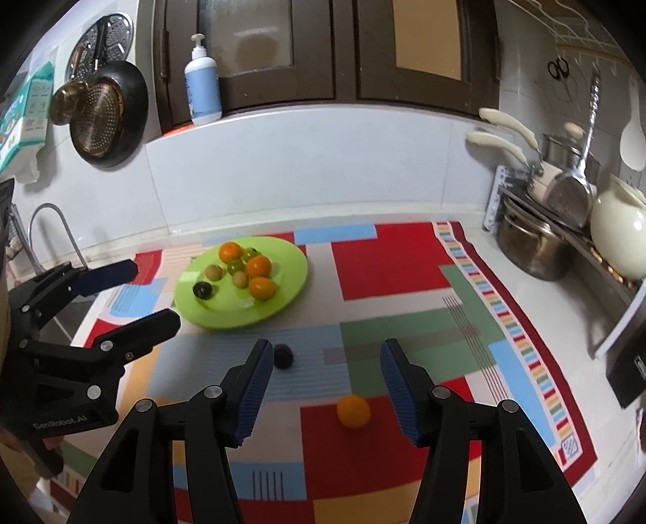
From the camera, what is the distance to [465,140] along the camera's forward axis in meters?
0.38

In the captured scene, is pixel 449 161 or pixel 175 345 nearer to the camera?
pixel 175 345

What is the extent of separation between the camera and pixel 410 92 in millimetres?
376

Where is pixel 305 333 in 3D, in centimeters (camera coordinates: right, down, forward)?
(-2.7, 6.9, 30.3)

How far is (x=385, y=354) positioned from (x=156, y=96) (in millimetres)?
582

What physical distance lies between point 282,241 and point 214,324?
19.9 centimetres

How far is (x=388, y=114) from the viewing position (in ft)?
1.16

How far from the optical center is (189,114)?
14.03 inches

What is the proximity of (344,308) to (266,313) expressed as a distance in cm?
10.3

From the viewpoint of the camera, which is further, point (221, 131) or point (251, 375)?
point (221, 131)

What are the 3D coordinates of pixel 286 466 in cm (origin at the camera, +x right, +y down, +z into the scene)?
(-3.6, 17.3, 17.7)

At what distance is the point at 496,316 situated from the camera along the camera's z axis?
0.987ft

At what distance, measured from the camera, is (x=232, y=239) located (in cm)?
45.9

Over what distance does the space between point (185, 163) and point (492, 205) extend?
0.63 m

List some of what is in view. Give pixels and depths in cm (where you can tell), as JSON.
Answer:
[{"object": "soap bottle", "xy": [202, 84], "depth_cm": 28.5}, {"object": "colourful patterned mat", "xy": [395, 265], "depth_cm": 40.0}, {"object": "faucet", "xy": [62, 215]}, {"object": "loose orange", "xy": [354, 410], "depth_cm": 19.8}, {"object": "lime green plate", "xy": [282, 298], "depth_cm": 32.7}, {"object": "loose dark fruit", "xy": [284, 356], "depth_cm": 25.4}]

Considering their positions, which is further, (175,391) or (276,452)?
(175,391)

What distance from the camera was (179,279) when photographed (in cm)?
39.5

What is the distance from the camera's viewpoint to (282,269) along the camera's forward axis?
389 mm
